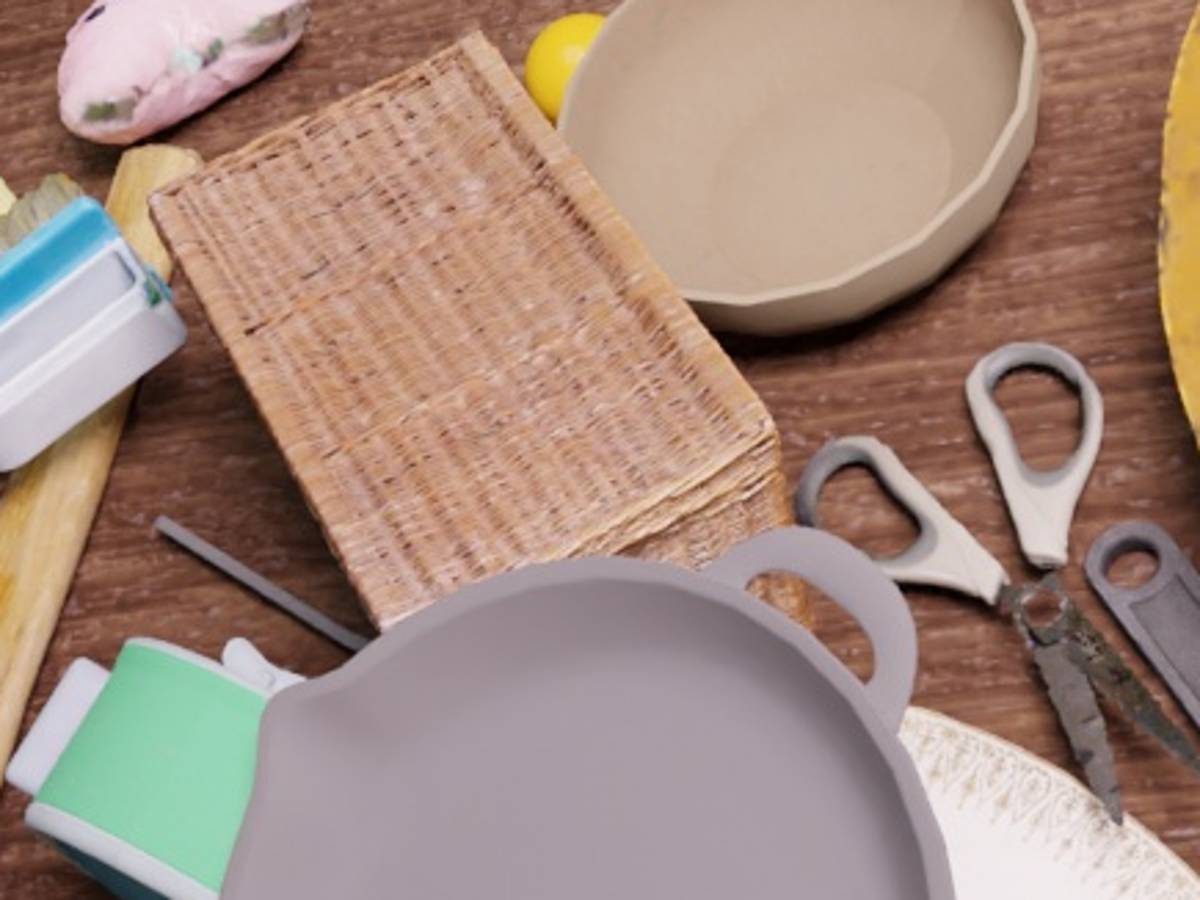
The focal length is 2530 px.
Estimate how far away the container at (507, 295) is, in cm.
73.0
